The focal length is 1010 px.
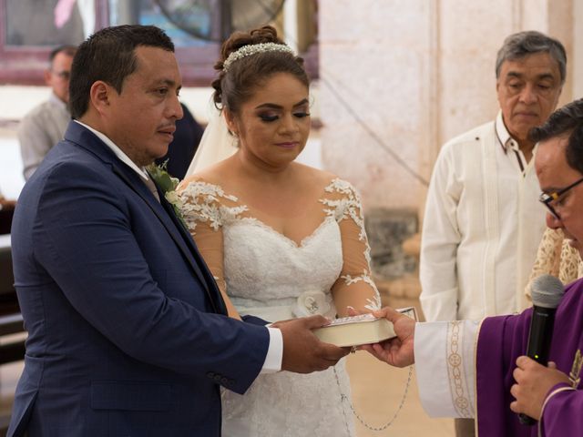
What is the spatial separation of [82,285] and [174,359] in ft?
1.00

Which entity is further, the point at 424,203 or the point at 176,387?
the point at 424,203

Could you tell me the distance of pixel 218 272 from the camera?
3.26 m

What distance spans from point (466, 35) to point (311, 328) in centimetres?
553

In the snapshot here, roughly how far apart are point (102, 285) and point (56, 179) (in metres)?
0.29

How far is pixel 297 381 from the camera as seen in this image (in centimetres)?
335

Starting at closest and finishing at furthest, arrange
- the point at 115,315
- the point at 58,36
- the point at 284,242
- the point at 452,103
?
1. the point at 115,315
2. the point at 284,242
3. the point at 452,103
4. the point at 58,36

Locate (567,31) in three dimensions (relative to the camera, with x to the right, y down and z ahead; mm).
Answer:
(1985, -1348, 7238)

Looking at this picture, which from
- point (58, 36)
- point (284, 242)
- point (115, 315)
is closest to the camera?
point (115, 315)

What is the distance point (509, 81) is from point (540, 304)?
2.22 m

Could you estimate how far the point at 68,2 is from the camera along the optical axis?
1006cm

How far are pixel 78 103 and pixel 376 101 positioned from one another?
604 centimetres

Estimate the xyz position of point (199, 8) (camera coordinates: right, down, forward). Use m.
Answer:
(-0.89, -2.04, 9.77)

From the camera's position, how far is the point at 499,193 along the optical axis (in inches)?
171

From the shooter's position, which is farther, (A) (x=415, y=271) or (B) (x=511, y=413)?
(A) (x=415, y=271)

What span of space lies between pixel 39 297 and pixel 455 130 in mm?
6042

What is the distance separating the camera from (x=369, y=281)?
135 inches

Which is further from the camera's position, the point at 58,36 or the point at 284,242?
the point at 58,36

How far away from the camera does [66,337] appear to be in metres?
2.55

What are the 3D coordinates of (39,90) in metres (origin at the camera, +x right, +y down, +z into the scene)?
(-2.55, -1.30, 10.19)

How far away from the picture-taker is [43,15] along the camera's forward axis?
1009 centimetres

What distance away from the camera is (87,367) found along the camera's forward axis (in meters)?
2.55

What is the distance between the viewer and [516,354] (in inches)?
110
